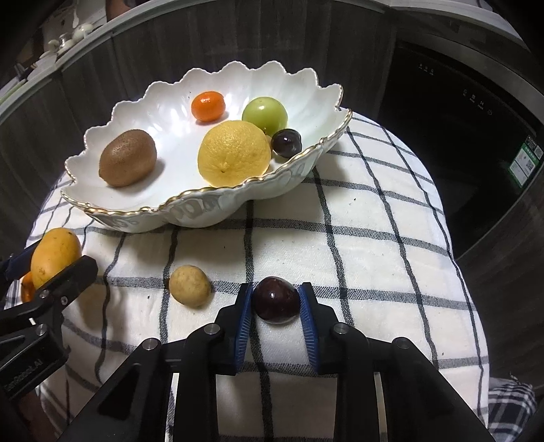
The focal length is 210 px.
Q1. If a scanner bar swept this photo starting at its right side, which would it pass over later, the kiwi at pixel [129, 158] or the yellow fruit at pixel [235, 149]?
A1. the kiwi

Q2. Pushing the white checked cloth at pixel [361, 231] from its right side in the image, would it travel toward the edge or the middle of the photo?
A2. the middle

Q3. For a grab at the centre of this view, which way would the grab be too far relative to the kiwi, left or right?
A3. right

